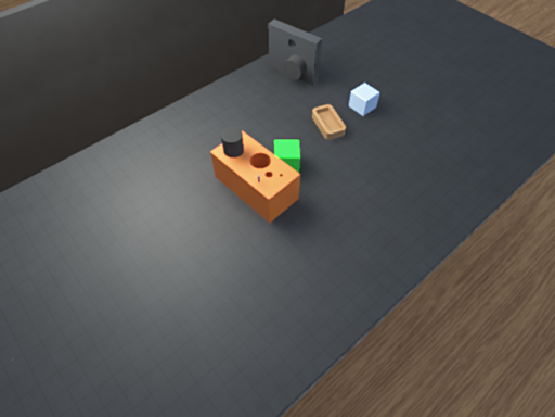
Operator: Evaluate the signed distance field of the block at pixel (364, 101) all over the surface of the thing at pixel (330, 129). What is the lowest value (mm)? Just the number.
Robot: 43
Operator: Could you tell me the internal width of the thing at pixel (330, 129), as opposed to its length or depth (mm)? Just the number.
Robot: 31
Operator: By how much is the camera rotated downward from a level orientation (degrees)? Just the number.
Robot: 55
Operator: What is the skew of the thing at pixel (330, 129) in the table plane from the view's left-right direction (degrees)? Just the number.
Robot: 69
